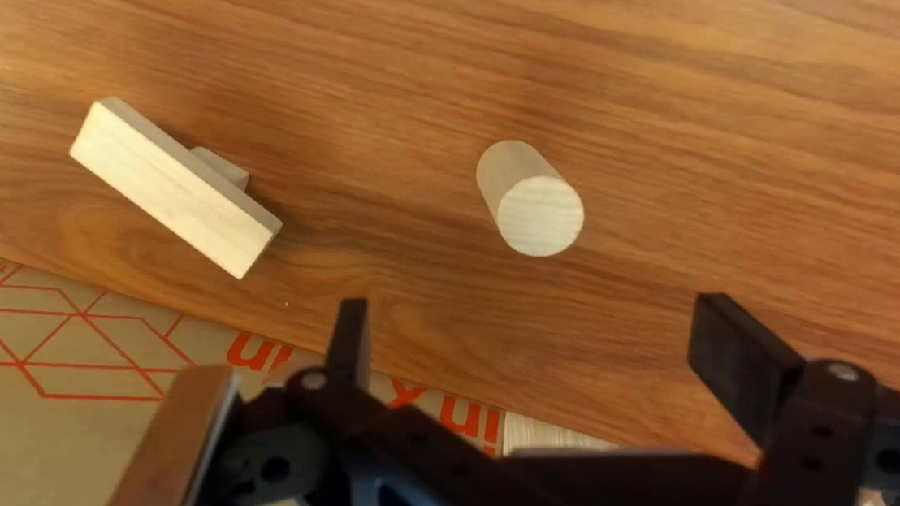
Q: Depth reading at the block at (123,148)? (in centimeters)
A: 25 cm.
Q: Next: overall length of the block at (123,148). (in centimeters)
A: 9 cm.
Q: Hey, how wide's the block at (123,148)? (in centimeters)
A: 3 cm.
